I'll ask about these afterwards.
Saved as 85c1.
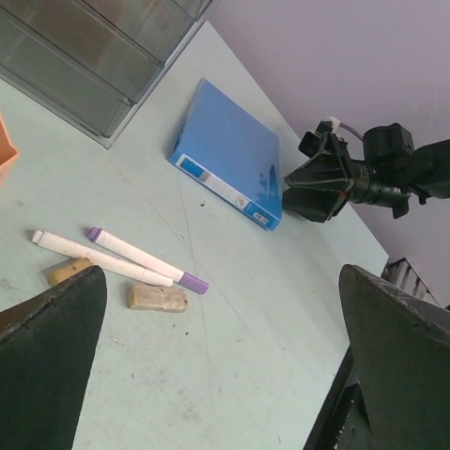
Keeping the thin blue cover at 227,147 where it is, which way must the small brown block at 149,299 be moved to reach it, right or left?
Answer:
right
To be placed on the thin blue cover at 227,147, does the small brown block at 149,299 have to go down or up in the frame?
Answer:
up
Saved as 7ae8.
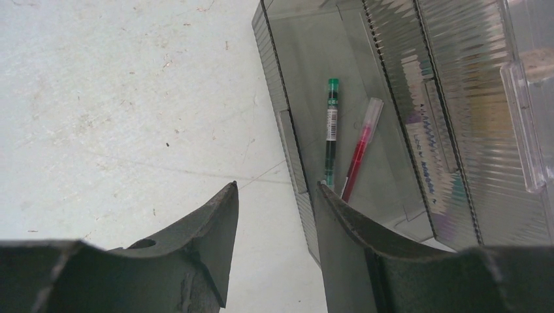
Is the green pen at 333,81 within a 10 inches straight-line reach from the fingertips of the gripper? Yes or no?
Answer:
yes
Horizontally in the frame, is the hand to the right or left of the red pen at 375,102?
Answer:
left
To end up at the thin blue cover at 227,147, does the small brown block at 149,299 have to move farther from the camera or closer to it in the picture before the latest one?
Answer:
farther
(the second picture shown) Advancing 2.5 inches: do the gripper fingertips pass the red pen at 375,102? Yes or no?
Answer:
no
